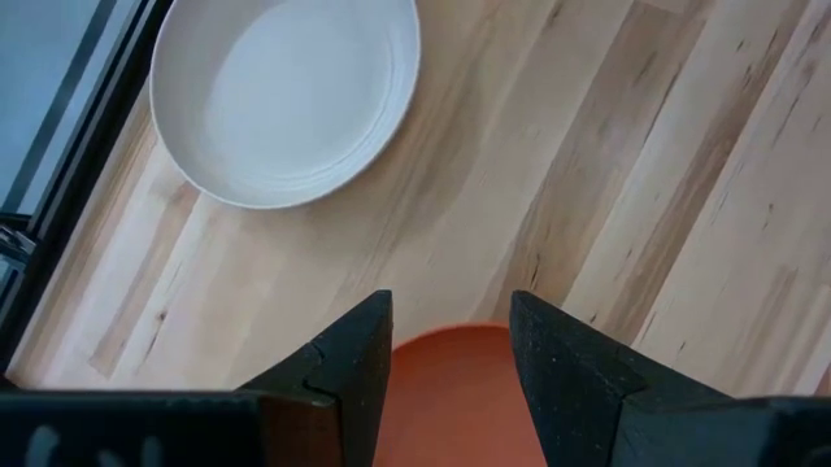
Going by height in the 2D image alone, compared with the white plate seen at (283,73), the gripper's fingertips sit lower.
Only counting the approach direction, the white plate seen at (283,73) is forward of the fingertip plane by 9.3 in.
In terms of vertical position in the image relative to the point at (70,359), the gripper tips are further up.
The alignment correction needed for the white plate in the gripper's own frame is 4.4 in left and 2.5 in up.
